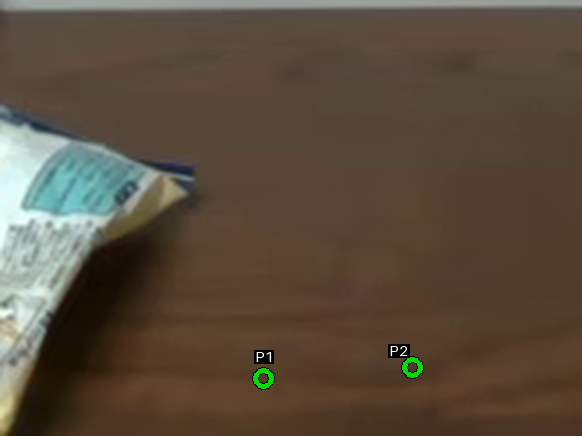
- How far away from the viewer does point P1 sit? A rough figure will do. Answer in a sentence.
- Point P1 sits about 34 cm away.
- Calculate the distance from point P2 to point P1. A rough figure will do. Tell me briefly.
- About 5 cm.
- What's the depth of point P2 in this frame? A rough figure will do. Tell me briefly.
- 34 cm or so.
